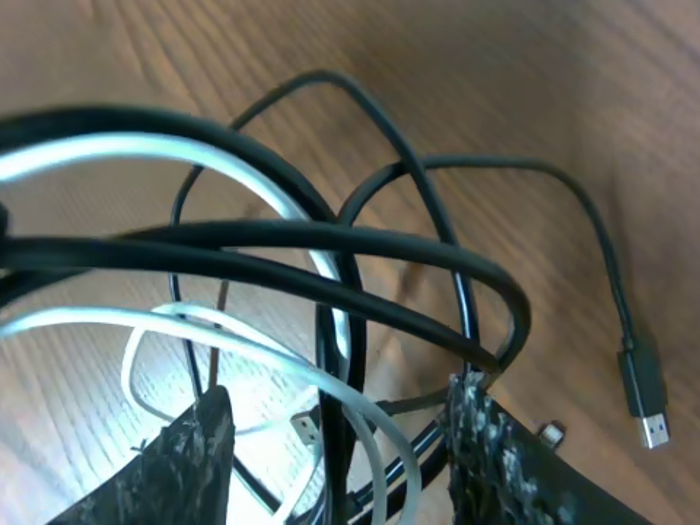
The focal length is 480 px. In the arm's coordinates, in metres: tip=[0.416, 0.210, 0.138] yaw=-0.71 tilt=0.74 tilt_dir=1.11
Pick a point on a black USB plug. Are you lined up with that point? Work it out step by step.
Black USB plug: at (640, 369)
Where the gripper would land, going straight down: (330, 432)
Offset right in the picture ≈ 0.109 m
Offset up in the picture ≈ 0.019 m
Picture right, in the arm's axes = (cos(yaw), sin(yaw)) = (cos(-0.71), sin(-0.71)) = (0.758, -0.652)
Picture up, in the arm's axes = (-sin(yaw), cos(yaw)) = (0.652, 0.758)
Move = offset right × picture right + offset up × picture up = 0.109 × (0.758, -0.652) + 0.019 × (0.652, 0.758) = (0.095, -0.057) m
Target = tip + move = (0.416, 0.210) + (0.095, -0.057) = (0.511, 0.153) m
Length of the move = √(0.095² + (-0.057)²) = 0.111 m
Lined up (within 0.02 m)? 0.111 ≥ 0.02, so no
